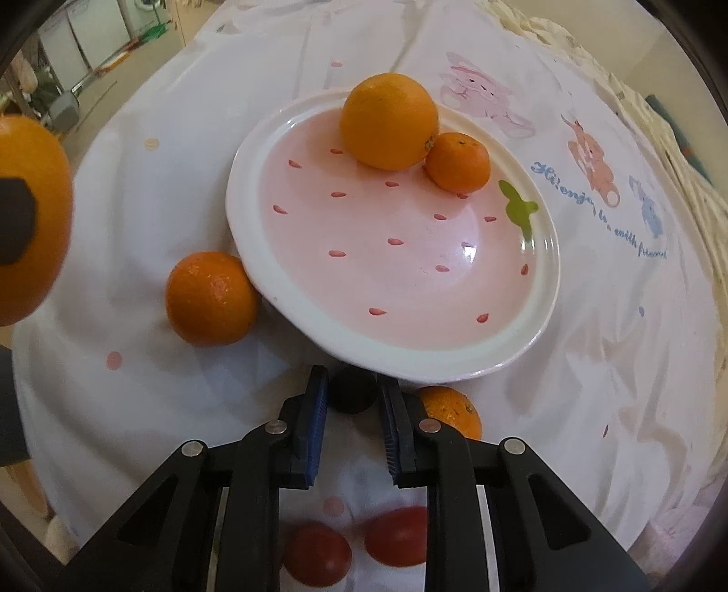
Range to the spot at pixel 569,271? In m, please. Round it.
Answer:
That's 0.16 meters.
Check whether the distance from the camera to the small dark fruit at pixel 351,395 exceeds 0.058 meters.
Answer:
yes
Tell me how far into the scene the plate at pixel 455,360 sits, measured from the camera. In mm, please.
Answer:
114 millimeters.
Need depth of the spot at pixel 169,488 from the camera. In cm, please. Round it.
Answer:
Maybe 5 centimeters.
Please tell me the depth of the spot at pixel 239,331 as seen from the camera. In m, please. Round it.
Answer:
About 0.11 meters.
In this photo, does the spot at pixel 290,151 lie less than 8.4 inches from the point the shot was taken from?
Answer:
yes
